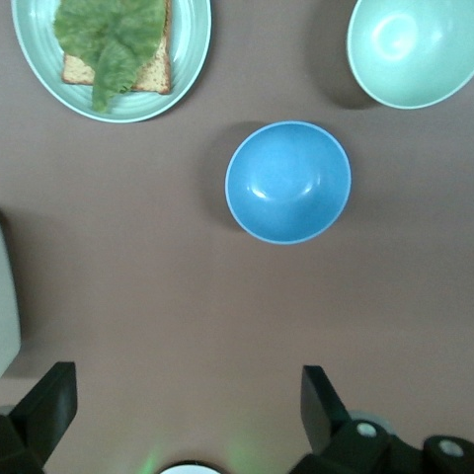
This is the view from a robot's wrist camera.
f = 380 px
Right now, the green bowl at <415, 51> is 16 in from the gripper tips.
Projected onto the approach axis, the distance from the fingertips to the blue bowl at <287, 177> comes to 12 in.
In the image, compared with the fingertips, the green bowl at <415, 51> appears higher.
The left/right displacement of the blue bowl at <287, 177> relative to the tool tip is 4 in to the right.
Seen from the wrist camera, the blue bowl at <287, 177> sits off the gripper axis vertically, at 4 in up.
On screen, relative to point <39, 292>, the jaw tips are lower.
